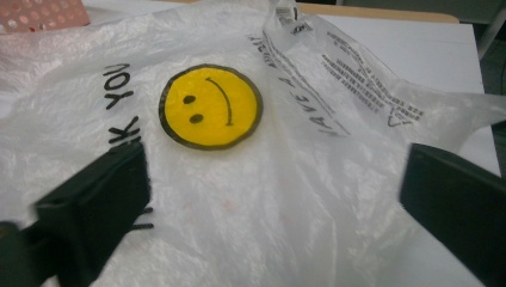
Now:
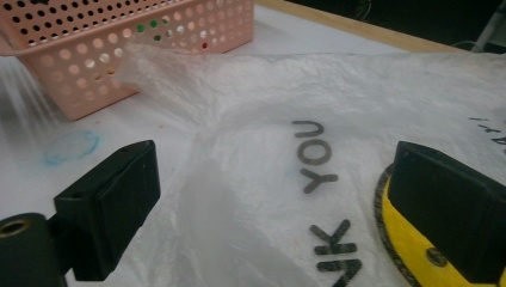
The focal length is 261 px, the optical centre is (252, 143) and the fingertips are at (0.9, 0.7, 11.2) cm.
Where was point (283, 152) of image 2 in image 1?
[92, 88]
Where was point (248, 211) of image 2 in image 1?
[58, 133]
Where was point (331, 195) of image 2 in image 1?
[126, 104]
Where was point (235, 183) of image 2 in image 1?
[49, 119]
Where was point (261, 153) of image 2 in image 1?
[74, 93]
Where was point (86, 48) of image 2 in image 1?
out of view
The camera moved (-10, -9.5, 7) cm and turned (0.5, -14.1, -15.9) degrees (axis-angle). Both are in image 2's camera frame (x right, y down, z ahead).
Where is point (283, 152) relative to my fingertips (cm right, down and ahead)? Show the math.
In image 1: (92, 88)
Lens distortion: small
With the camera's turn undone = (92, 88) rotated by (-0.5, 14.1, 15.9) degrees = (188, 67)
Disparity in x = 188 - 283 = -95 px
Pixels from centre = 188 - 252 = -64 px
Depth = (focal length * move right - pixels from centre * move ahead) / disparity = (261 * (-10) - (-64) * 7) / (-95) = (-2610 - (-448)) / (-95) = -2162 / (-95) = 22.8 cm
Right of the camera = (x - centre x) * depth / focal length = (283 - 252) * 22.8 / 261 = 2.7 cm
Down from the camera = (y - centre y) * depth / focal length = (152 - 143) * 22.8 / 261 = 0.8 cm
Offset = (right, down, depth) - fingertips = (2.7, 0.8, 22.8) - (0.9, 0.7, 11.2) = (1.8, 0.1, 11.6) cm
Between the fingers? no
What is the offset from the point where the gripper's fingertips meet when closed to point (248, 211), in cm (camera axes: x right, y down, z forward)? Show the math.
In image 1: (58, 133)
Lens distortion: small
With the camera's turn undone = (58, 133) rotated by (-0.5, 14.1, 15.9) degrees = (151, 99)
Disparity in y = 99 - 211 = -112 px
Pixels from centre = 99 - 143 = -44 px
Depth = (focal length * move down - pixels from centre * move ahead) / disparity = (261 * (-9.5) - (-44) * 7) / (-112) = (-2479.5 - (-308)) / (-112) = -2171.5 / (-112) = 19.4 cm
Right of the camera = (x - centre x) * depth / focal length = (248 - 252) * 19.4 / 261 = -0.3 cm
Down from the camera = (y - centre y) * depth / focal length = (211 - 143) * 19.4 / 261 = 5.1 cm
Offset = (right, down, depth) - fingertips = (-0.3, 5.1, 19.4) - (0.9, 0.7, 11.2) = (-1.2, 4.4, 8.2) cm
Between the fingers? no
